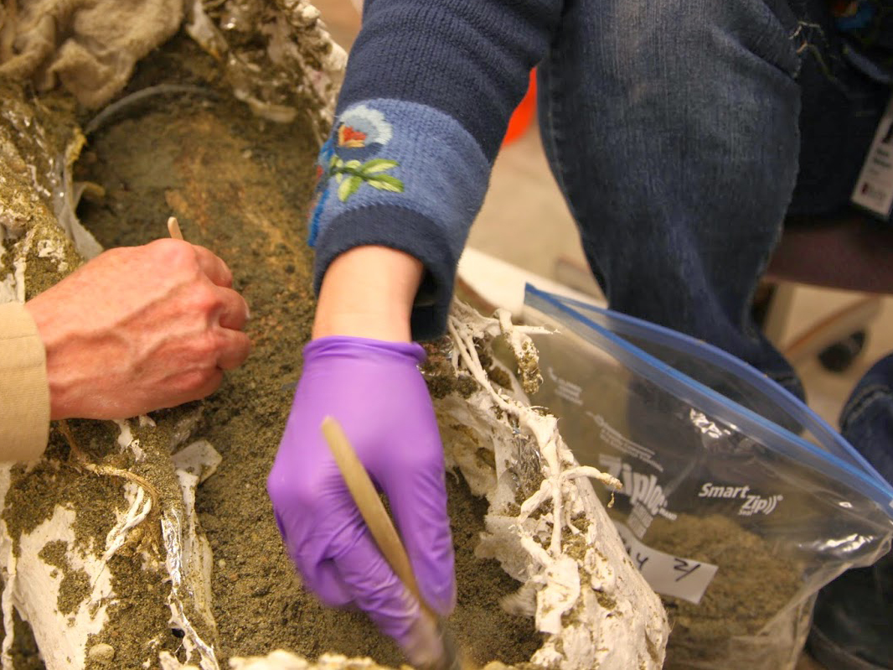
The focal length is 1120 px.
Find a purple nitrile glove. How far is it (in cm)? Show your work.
Location: (391, 464)
Endpoints: (345, 338), (412, 660)
Span in pixels = √((412 - 345)² + (660 - 338)²) = 329 px
Actual span ≈ 15.9 cm
Distance from the camera = focal length × actual span / span in pixels = 1120 × 15.9 / 329 = 54.1 cm
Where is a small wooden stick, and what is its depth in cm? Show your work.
Location: (369, 506)
Endpoints: (325, 418), (430, 614)
Span in pixels = √((430 - 325)² + (614 - 418)²) = 222 px
Actual span ≈ 10.0 cm
Distance from the camera = focal length × actual span / span in pixels = 1120 × 10.0 / 222 = 50.5 cm
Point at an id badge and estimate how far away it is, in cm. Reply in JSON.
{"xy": [892, 153], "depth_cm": 72.2}
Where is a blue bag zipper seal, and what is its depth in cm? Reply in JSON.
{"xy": [735, 408], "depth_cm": 66.1}
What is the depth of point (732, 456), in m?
0.704
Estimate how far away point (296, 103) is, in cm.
78.7
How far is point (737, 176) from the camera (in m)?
0.699
